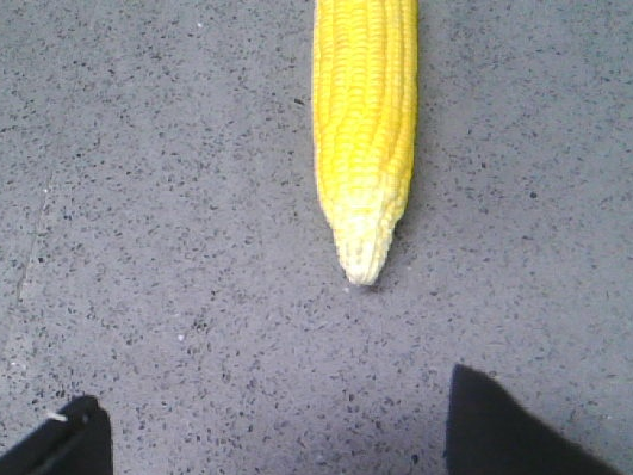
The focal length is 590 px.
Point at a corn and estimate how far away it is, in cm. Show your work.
Position in the image: (364, 42)
Edge pixels: (315, 142), (413, 142)
Size in the image = 413 − 315 = 98 px
True size ≈ 4.3 cm
Depth = focal length × true size / size in the image = 590 × 4.3 / 98 = 25.9 cm
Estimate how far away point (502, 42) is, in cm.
33.2
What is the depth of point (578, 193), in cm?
28.5
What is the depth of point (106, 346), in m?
0.257
